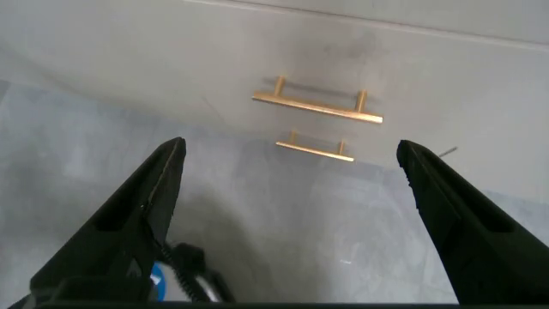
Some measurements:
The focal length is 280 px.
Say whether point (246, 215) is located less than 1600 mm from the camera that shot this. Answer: yes
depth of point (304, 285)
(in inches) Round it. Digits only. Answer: 27
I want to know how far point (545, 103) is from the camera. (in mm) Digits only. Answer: 247
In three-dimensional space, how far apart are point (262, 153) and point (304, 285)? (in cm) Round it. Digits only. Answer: 35
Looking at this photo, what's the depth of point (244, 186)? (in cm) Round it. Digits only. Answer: 75
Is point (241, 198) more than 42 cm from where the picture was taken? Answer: yes
